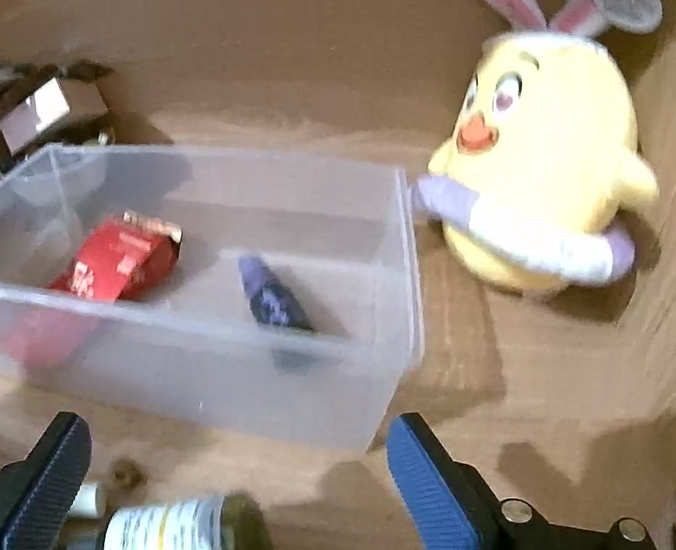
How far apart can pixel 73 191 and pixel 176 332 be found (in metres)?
0.215

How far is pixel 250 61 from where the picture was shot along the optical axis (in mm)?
341

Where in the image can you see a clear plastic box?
[172, 375]

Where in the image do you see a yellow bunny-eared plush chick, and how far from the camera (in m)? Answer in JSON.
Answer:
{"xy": [541, 179], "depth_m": 0.232}

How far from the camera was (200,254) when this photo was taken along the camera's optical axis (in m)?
0.307

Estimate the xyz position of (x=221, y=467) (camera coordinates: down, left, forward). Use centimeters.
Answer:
(8.7, 5.0, 18.4)

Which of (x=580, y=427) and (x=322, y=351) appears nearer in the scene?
(x=322, y=351)

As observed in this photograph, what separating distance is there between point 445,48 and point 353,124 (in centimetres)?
10.6

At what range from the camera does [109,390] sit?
0.191 m

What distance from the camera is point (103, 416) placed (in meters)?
0.193

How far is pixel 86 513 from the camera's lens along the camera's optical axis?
142 mm

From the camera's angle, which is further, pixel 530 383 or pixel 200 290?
pixel 200 290

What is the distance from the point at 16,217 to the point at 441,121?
343 mm

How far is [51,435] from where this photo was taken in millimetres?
81

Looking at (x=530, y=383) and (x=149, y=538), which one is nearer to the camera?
(x=149, y=538)

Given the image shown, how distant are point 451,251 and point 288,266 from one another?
129mm

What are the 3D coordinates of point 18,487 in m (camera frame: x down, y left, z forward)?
(0.040, 0.058, 0.061)

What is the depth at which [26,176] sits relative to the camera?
0.817ft

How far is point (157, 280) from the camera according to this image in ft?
0.893
